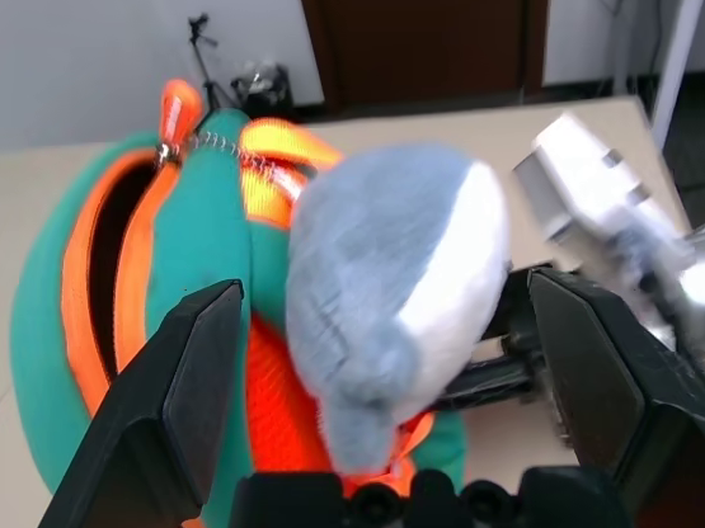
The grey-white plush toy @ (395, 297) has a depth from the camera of 127 mm.
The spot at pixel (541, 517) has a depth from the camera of 61 mm.
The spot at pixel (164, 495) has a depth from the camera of 80 mm.
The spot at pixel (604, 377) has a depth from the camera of 85 mm.
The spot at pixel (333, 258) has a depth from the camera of 131 mm.
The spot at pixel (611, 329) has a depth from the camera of 88 mm.
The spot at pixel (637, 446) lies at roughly 76 mm from the camera.
